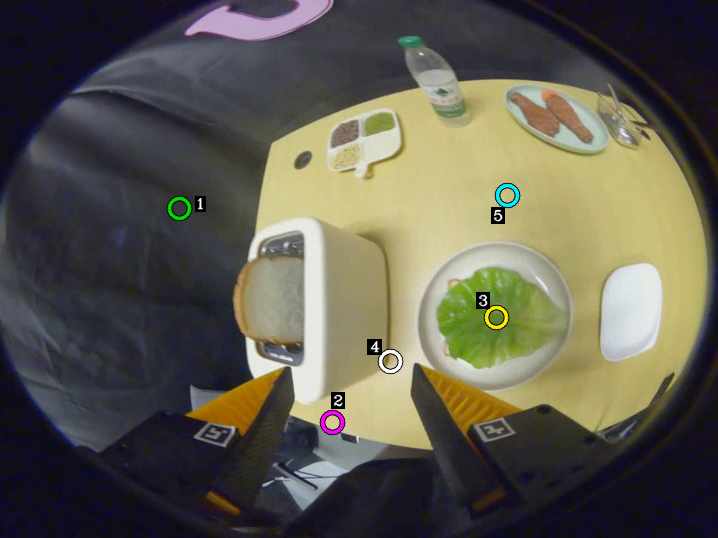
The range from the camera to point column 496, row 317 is 26.1 cm.
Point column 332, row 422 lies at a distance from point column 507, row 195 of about 52.9 cm.
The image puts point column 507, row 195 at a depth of 29.4 cm.
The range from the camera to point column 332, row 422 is 37.0 cm.
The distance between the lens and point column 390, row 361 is 34.4 cm.
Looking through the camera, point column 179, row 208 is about 56.6 cm away.
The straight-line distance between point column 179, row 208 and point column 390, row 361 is 72.5 cm.
